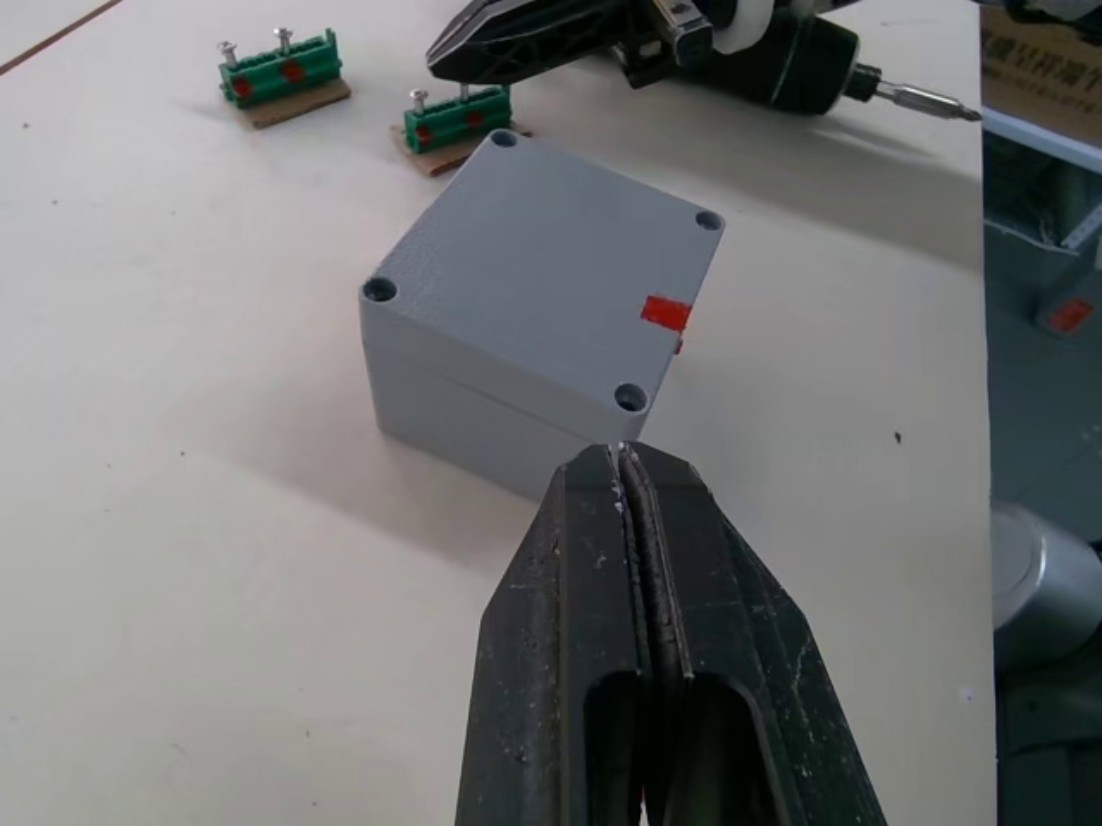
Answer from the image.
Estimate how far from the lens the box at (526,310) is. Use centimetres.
It's about 15.9 centimetres away.
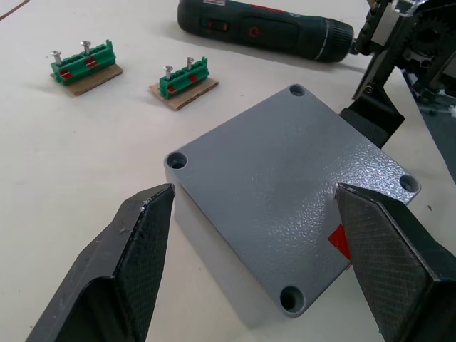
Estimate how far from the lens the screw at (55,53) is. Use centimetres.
It's about 18.1 centimetres away.
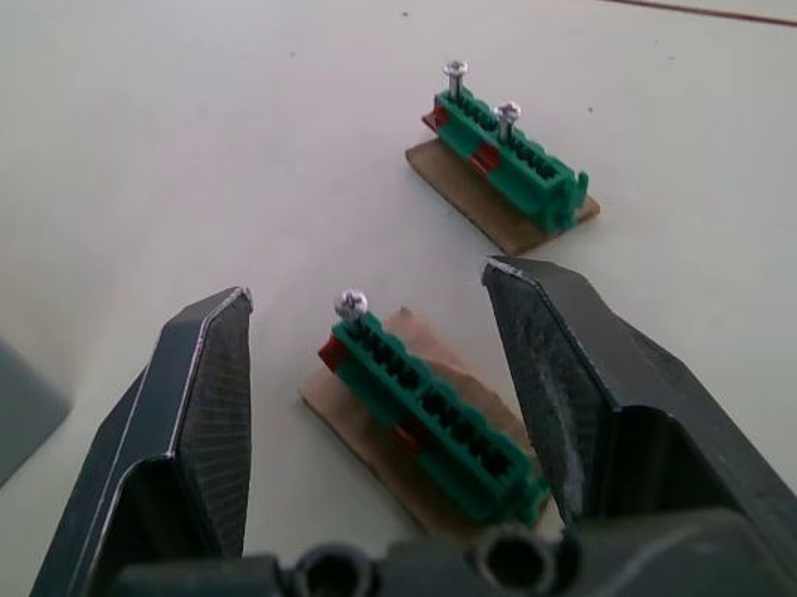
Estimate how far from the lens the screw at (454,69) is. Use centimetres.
It's about 16.1 centimetres away.
